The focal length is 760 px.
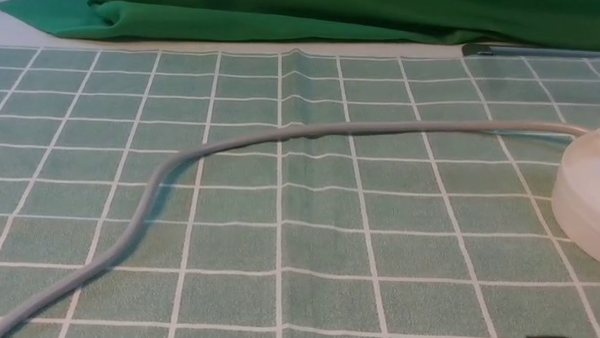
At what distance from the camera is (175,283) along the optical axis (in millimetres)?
357

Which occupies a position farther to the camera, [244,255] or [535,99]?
[535,99]

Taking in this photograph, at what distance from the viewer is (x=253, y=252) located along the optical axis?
14.95 inches

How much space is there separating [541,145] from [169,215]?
239 mm

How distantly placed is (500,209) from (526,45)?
244mm

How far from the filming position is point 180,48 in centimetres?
60.0

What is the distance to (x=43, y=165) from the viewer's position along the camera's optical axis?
442 mm

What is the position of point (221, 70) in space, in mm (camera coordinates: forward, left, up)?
(565, 59, 73)

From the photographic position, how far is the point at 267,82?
55.1cm

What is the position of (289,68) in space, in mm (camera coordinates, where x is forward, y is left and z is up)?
(576, 8, 76)

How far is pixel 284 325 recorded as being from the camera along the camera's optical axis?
336mm

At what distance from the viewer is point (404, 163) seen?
0.462m

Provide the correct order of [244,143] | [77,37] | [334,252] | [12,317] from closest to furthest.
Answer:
1. [12,317]
2. [334,252]
3. [244,143]
4. [77,37]

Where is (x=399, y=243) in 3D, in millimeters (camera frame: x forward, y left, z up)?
(393, -51, -39)

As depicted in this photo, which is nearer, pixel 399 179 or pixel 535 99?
pixel 399 179

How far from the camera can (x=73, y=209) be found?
405 mm

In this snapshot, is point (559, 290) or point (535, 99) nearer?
point (559, 290)

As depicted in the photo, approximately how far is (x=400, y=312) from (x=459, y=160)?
0.147 meters

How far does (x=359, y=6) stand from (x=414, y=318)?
1.149ft

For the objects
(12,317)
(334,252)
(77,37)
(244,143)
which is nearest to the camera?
(12,317)

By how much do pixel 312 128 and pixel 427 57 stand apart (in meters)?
0.154

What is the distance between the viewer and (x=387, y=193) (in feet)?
1.419

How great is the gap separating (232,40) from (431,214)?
267 mm
